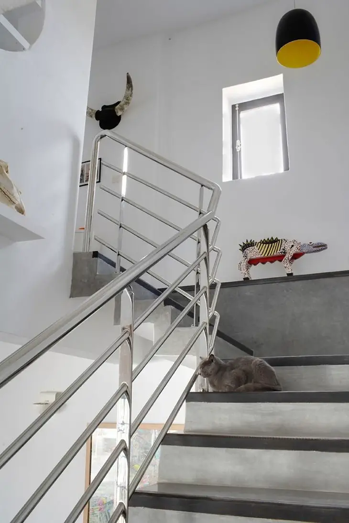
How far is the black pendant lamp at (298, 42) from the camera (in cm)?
282.0
